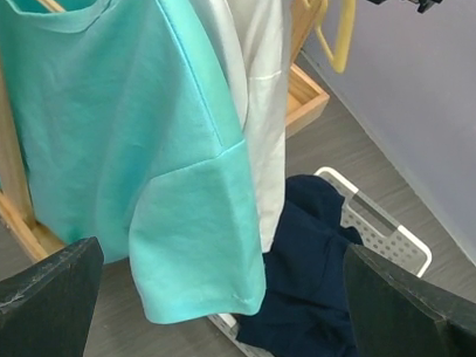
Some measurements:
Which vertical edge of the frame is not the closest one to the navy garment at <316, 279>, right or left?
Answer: Left.
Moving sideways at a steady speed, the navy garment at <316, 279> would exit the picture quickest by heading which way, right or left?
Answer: Right.
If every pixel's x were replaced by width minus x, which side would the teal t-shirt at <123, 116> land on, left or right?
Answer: Right.
